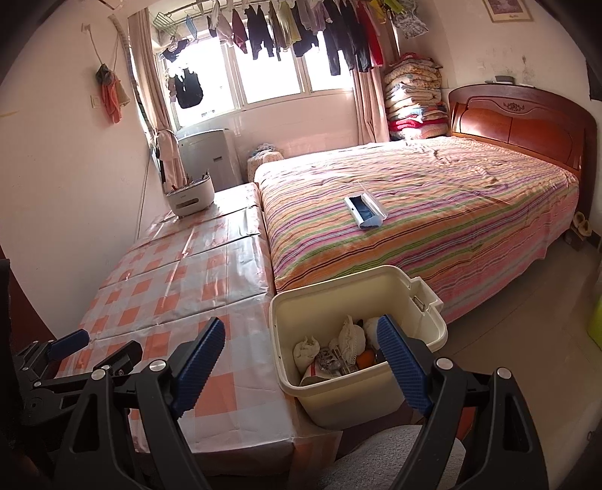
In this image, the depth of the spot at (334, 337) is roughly 41 centimetres.
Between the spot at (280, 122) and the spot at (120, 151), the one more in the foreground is the spot at (120, 151).
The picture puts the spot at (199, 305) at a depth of 38 centimetres.
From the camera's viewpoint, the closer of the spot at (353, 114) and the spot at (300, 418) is the spot at (300, 418).
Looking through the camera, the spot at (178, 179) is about 166 centimetres away.
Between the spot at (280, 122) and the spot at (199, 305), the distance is 269 centimetres.
